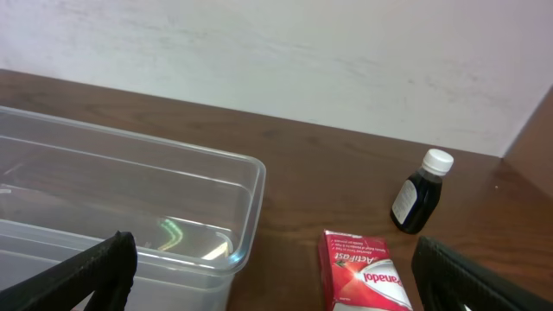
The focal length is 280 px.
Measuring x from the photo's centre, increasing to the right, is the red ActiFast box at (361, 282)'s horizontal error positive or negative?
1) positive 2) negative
1
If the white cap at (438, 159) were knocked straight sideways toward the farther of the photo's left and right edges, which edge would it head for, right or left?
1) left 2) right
1
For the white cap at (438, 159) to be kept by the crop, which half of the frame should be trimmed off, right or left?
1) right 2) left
2
